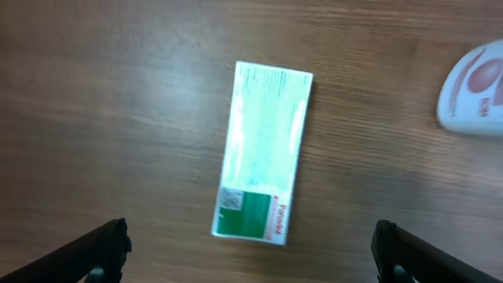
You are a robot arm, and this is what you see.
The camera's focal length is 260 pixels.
How wide does the green-and-white box at 271,90 measure, in inches? A rough figure will do. Digits only.
2

The green-and-white box at 271,90: how long, in inches? A rough figure will do. Digits only.
5

